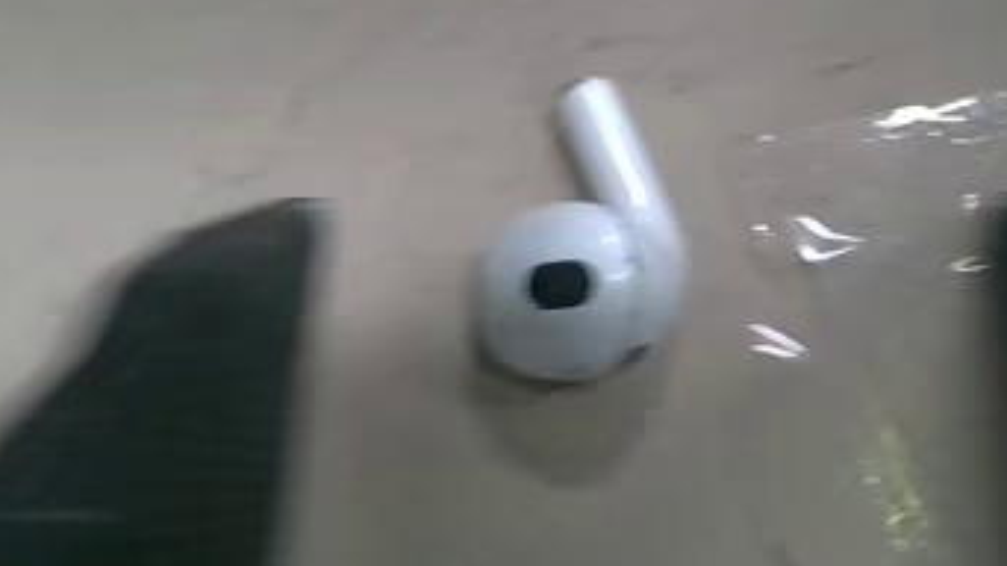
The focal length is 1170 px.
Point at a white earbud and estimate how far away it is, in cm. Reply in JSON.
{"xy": [581, 290], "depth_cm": 9.6}
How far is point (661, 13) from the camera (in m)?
0.121
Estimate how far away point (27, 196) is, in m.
0.117
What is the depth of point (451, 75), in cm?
12.0
